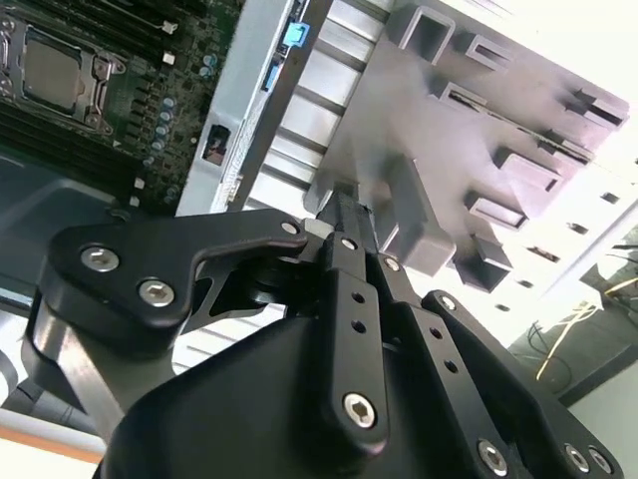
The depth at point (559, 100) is 13 inches.
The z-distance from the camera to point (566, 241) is 16 inches.
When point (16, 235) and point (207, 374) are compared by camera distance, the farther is point (16, 235).
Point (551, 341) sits 61 inches from the camera.
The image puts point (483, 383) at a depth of 4 inches.
